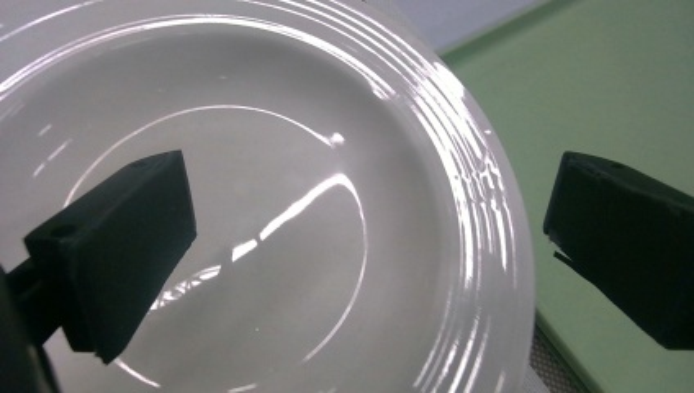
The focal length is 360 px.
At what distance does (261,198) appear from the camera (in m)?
0.144

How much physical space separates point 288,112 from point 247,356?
0.329 feet

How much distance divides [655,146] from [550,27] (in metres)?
0.093

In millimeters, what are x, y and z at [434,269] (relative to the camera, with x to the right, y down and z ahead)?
(31, 26, 128)

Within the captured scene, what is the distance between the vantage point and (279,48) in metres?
0.152

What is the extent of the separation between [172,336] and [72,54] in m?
0.106

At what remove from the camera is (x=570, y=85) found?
206 mm

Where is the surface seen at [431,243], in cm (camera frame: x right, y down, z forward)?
(3.1, 1.7, 13.2)

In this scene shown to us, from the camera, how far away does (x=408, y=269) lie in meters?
0.134

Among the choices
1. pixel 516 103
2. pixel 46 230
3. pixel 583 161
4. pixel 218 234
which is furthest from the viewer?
pixel 516 103

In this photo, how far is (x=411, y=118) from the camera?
14.6 cm

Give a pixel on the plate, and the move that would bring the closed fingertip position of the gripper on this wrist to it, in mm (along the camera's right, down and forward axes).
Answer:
(270, 203), offset (-36, 8, 37)

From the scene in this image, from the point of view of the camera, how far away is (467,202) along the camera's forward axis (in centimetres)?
13.3

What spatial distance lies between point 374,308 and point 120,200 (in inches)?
3.81

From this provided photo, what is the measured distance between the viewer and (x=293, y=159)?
0.502ft

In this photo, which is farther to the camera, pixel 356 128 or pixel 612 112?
pixel 612 112

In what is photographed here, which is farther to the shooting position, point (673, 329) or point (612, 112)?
point (612, 112)

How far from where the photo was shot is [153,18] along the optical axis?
0.134 m
